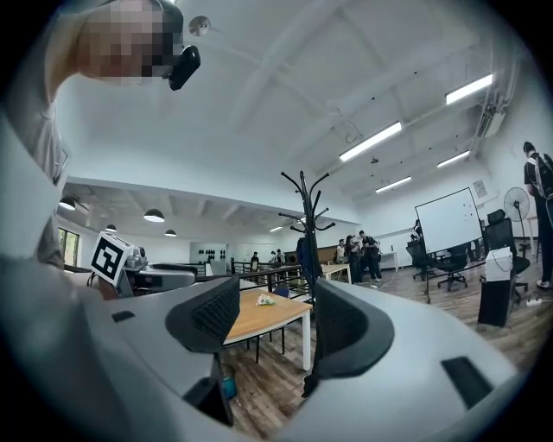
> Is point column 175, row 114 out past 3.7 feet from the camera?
yes
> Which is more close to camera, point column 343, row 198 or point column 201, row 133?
point column 201, row 133
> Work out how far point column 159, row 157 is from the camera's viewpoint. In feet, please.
4.9 feet
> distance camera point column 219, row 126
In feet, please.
7.4 feet
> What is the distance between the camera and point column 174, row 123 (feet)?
5.6 feet
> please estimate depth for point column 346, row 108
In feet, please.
6.0 feet
